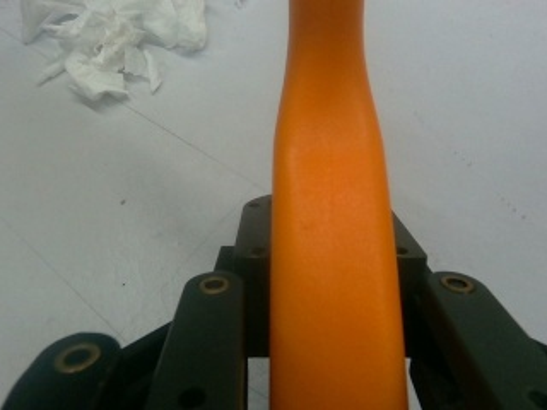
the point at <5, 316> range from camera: 16.8cm
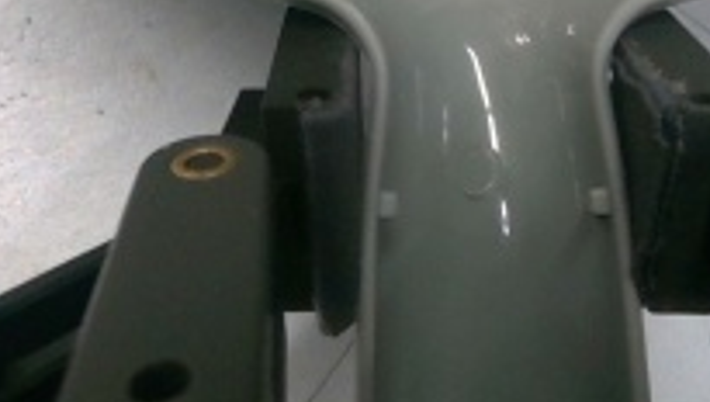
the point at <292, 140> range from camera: 8.2cm
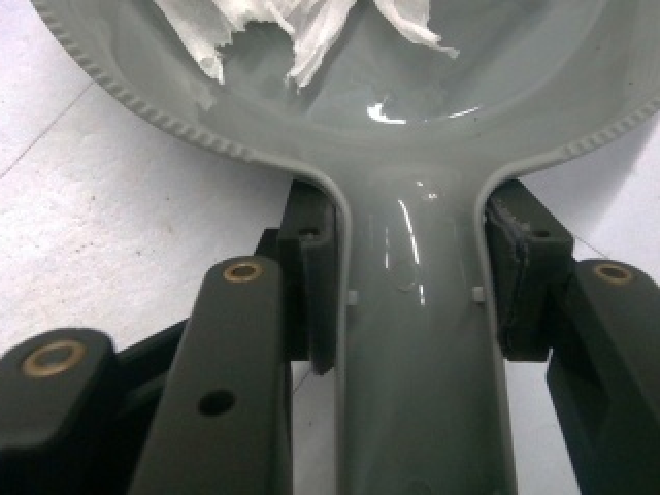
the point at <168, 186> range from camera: 12.0cm
